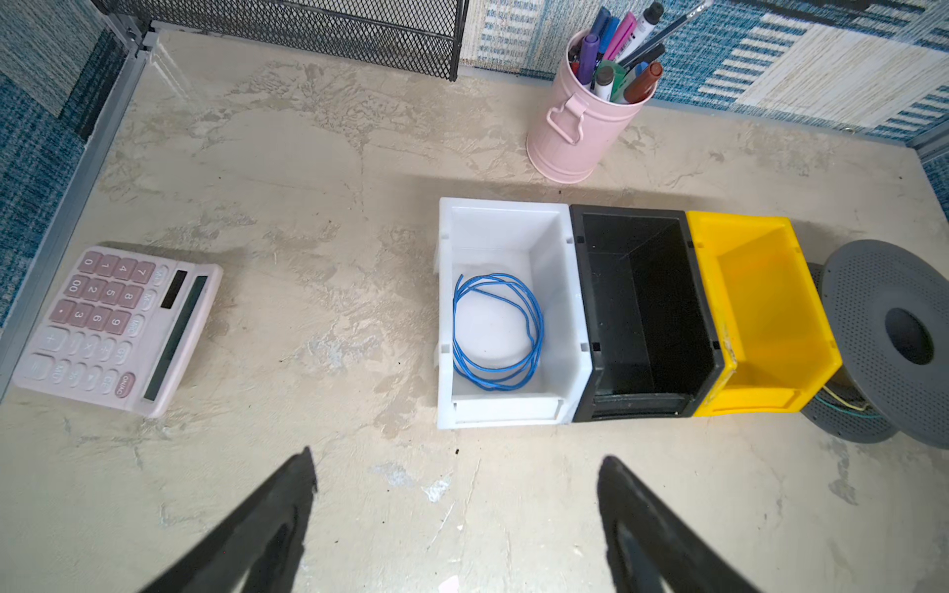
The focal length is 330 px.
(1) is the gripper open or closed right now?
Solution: it's open
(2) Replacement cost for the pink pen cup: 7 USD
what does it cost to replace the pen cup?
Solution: 7 USD
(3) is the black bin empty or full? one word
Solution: empty
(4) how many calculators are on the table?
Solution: just one
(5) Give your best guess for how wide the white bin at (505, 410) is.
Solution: Around 12.2 centimetres across.
